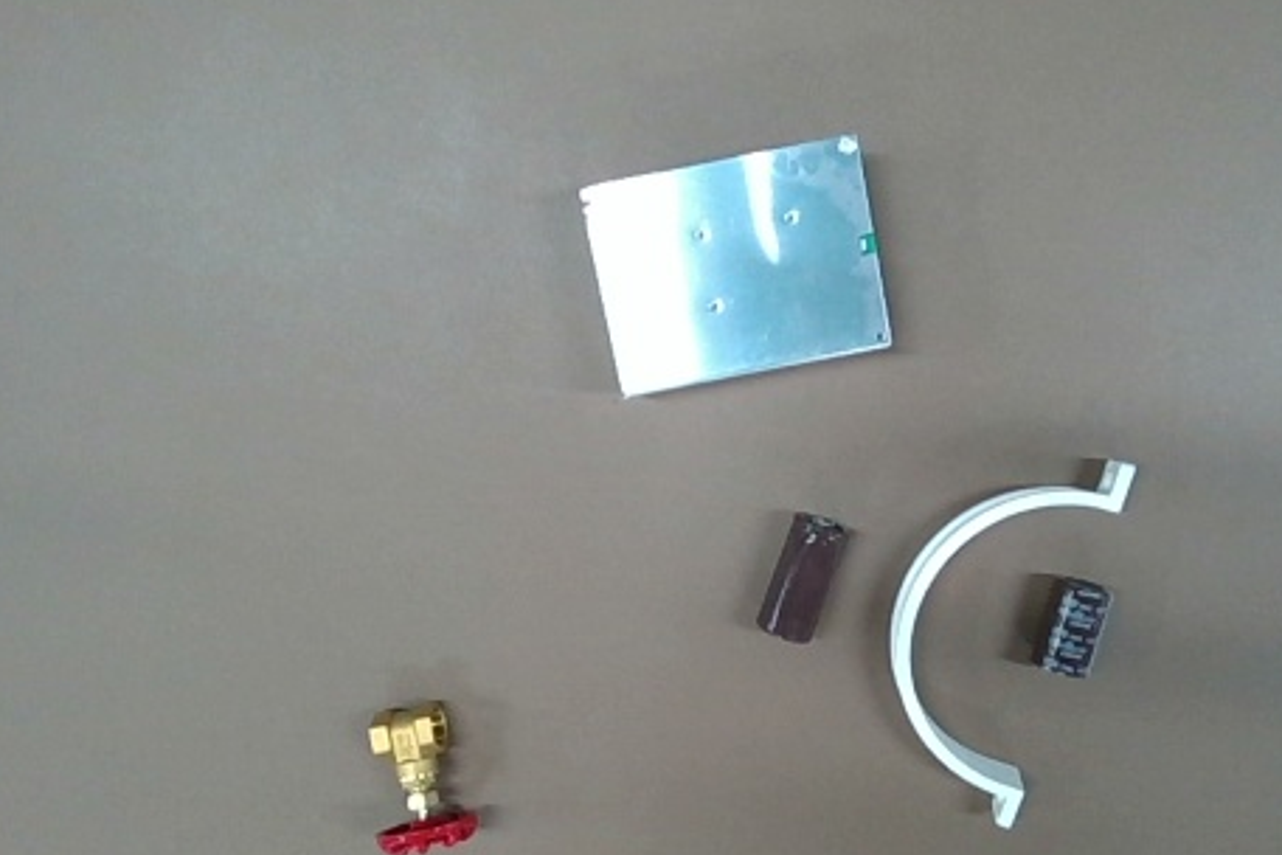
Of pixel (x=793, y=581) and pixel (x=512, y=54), pixel (x=512, y=54) is lower.
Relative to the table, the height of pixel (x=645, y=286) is four centimetres.
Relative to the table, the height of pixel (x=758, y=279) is four centimetres.
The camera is fifty-six centimetres above the table.
